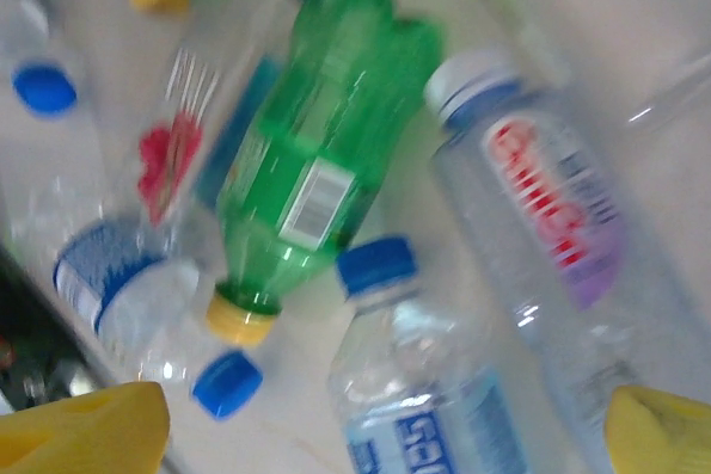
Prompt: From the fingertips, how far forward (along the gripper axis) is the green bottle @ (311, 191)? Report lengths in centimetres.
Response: 9.8 cm

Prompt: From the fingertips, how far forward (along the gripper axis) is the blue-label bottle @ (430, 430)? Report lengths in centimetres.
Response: 4.3 cm

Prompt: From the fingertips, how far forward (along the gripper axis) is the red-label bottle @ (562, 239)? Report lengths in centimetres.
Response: 5.8 cm

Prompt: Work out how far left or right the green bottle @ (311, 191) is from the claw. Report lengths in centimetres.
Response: left: 2.8 cm

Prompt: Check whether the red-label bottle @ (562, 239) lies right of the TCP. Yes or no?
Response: yes

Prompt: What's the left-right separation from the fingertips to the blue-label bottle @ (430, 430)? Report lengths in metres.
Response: right: 0.015 m

